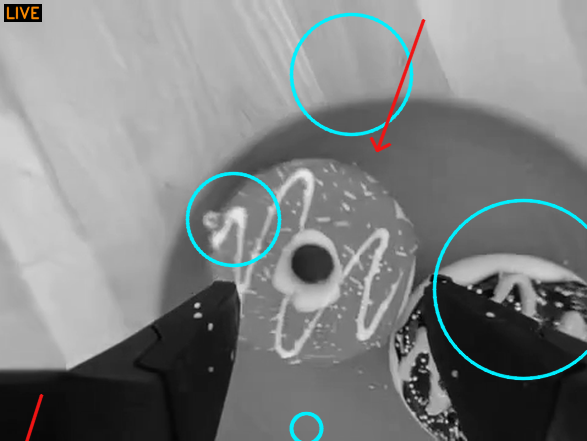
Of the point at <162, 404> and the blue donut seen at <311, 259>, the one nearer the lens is the point at <162, 404>.
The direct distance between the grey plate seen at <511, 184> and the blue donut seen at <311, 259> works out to 8.8 cm.
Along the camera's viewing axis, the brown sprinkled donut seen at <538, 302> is 14.7 cm out.
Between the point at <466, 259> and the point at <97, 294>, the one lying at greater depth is the point at <97, 294>.
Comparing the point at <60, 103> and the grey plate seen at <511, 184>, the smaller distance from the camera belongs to the grey plate seen at <511, 184>.
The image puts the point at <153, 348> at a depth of 6.5 cm.
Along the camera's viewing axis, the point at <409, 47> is 16.2 cm out.
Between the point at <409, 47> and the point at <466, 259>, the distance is 9.0 cm.
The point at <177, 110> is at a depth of 18.6 cm.
